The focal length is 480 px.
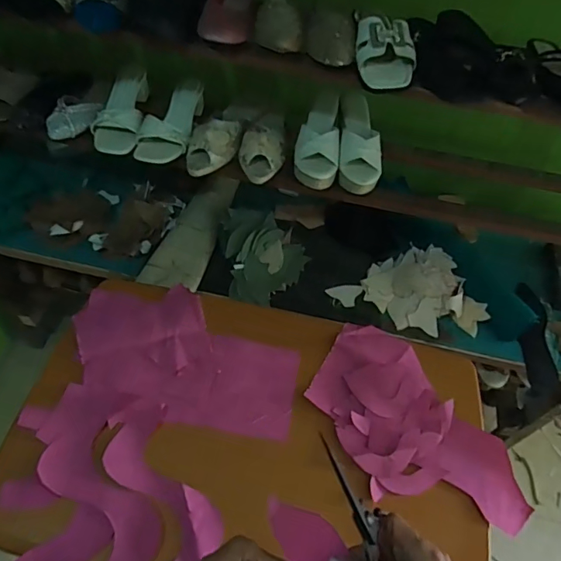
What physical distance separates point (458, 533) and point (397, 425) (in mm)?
176

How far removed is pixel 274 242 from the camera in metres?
1.064

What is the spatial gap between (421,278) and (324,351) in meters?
0.319

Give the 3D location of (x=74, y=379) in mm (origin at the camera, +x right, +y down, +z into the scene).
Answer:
(-336, 161, 777)

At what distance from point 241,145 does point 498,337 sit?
679 mm

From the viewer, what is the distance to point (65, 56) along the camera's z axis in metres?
1.038

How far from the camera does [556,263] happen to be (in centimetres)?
115.9

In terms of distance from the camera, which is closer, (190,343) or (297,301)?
(190,343)

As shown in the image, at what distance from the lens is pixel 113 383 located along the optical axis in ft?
2.579

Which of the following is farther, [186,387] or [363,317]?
[363,317]

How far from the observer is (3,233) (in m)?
1.097

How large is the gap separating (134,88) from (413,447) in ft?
2.820

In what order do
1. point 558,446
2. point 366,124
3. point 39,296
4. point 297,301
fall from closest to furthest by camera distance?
point 366,124
point 297,301
point 39,296
point 558,446

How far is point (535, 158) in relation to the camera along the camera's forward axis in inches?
45.45

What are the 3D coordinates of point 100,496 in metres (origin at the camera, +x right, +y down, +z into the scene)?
(-0.262, 0.314, 0.693)

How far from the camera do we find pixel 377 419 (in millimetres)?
789

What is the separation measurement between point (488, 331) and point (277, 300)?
1.530 feet

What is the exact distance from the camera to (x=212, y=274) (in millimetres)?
1036

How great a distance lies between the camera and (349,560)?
428mm

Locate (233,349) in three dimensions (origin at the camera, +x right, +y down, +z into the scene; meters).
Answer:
(-0.083, 0.122, 0.848)

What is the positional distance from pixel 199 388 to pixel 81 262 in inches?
18.42

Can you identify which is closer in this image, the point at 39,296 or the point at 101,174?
the point at 101,174

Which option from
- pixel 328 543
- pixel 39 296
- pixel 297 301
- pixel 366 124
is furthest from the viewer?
pixel 39 296
